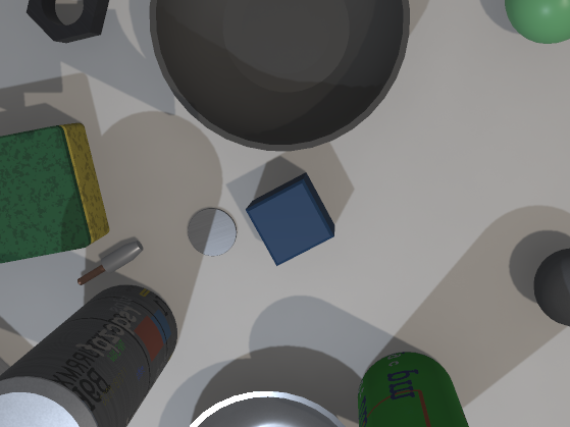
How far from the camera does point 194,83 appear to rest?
13.86 inches

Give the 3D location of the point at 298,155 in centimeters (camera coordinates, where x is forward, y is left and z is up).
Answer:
(37.9, -0.7, 3.0)

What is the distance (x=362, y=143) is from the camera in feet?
1.232

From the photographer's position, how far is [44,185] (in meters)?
0.356

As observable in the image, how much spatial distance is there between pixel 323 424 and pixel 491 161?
166 millimetres

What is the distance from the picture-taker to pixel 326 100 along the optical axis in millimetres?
361

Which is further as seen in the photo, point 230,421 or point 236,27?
point 230,421

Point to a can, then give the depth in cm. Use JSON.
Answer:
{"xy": [76, 380], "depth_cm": 27.9}

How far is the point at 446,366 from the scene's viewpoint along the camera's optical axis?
0.392 metres

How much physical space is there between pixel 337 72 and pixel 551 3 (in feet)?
0.350

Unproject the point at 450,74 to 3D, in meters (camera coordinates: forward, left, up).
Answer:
(0.366, -0.084, 0.071)

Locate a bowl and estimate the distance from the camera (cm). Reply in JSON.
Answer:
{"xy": [279, 47], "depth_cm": 36.6}

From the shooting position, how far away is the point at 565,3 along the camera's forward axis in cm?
31.6

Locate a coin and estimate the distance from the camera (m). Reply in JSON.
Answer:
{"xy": [212, 231], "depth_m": 0.388}

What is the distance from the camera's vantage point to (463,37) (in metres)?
0.362

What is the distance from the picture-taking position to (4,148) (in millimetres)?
354

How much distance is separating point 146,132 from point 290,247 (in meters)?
0.099

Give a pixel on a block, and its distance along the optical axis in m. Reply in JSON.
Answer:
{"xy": [291, 219], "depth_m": 0.352}

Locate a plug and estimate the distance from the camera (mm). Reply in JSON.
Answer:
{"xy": [114, 261], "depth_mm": 387}

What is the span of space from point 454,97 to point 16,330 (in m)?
0.268
